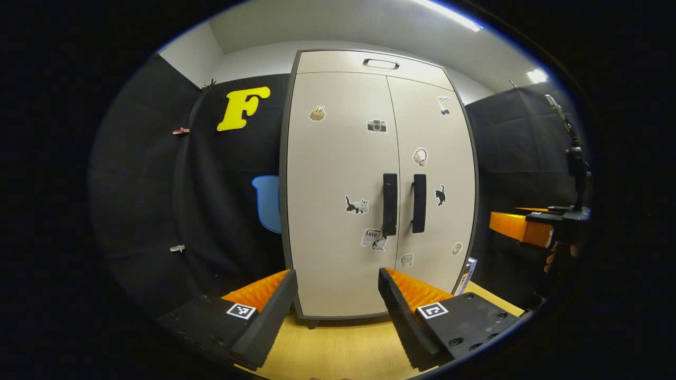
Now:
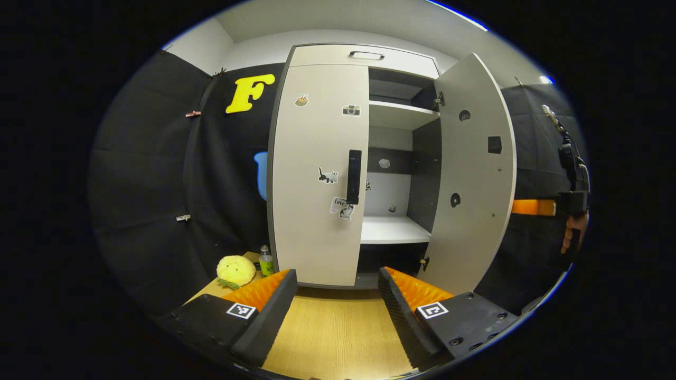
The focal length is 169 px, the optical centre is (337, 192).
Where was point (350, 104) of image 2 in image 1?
[374, 119]
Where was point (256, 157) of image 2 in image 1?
[255, 182]
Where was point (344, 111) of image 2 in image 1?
[369, 126]
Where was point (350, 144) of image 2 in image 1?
[380, 166]
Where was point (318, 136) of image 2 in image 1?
[341, 157]
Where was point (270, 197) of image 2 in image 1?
[287, 233]
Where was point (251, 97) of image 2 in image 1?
[245, 112]
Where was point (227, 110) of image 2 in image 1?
[218, 127]
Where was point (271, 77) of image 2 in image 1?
[267, 90]
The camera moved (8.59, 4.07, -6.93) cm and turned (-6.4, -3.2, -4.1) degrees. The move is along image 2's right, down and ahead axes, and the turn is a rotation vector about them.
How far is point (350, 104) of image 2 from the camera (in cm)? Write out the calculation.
Match in image 1: (374, 119)
Lens distortion: too large to triangulate
Depth ~ 39.4 cm
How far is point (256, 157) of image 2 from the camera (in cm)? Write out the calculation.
Match in image 1: (255, 182)
Lens distortion: too large to triangulate
Depth ~ 79.0 cm
